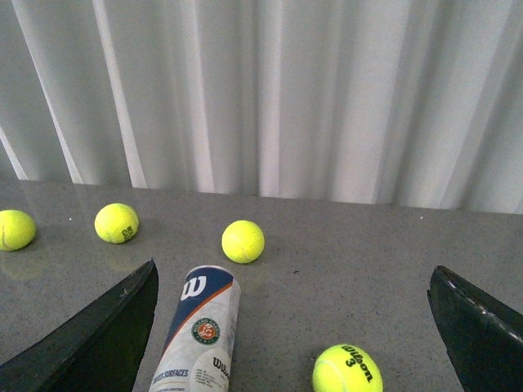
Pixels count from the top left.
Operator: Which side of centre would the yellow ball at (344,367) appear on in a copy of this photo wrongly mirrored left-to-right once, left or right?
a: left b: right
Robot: a: left
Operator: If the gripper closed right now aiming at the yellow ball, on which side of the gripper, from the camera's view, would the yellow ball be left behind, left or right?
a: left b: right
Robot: b: right
